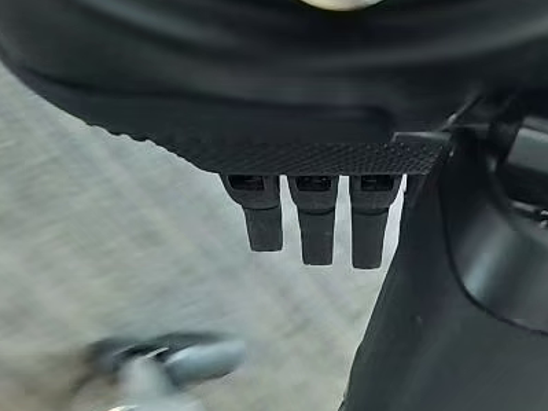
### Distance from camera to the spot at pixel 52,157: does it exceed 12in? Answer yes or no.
Yes.

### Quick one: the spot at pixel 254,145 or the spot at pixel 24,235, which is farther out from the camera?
The spot at pixel 24,235.

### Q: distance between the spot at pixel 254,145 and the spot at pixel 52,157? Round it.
23in.

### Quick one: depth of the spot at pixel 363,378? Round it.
3in.

